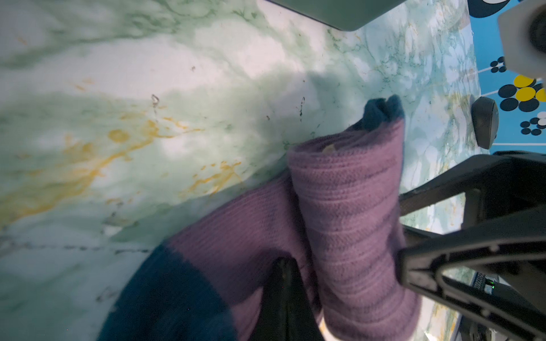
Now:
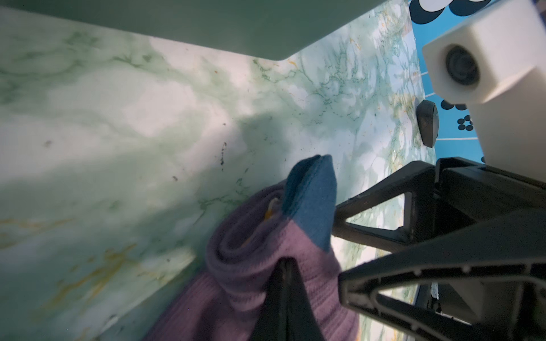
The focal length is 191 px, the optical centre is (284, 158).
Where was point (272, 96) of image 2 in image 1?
[341, 64]
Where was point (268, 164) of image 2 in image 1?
[335, 124]
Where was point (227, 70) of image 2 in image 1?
[308, 34]
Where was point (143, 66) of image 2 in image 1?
[251, 21]
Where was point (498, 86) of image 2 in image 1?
out of view
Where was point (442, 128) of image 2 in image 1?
[500, 130]
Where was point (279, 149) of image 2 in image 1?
[345, 114]
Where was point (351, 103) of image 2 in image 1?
[407, 86]
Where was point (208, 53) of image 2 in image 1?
[295, 17]
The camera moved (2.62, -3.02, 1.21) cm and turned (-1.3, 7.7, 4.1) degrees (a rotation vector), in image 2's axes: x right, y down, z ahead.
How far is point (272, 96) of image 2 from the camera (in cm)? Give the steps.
In image 1: (341, 64)
Lens distortion: small, but non-square pixels can throw off triangulation
Depth by eye ≈ 13.3 cm
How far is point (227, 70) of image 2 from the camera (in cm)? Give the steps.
In image 1: (308, 34)
Lens distortion: small, but non-square pixels can throw off triangulation
Depth by eye ≈ 11.1 cm
